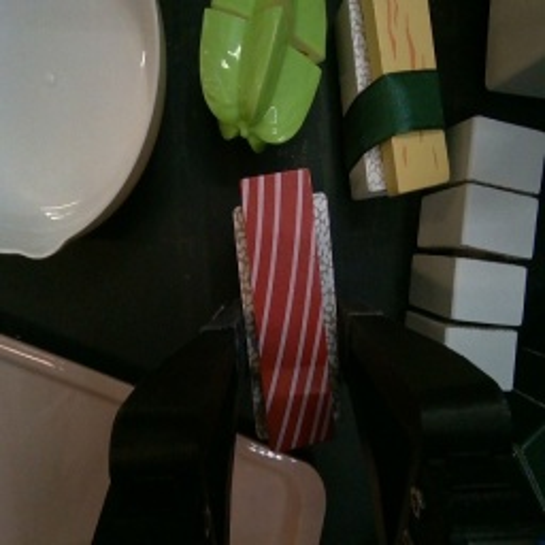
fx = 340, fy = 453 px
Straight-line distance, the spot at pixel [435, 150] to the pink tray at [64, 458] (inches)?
8.2
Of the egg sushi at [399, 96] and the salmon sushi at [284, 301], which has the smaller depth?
salmon sushi
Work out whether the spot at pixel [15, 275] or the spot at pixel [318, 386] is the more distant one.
spot at pixel [15, 275]
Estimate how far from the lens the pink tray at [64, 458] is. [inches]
6.4
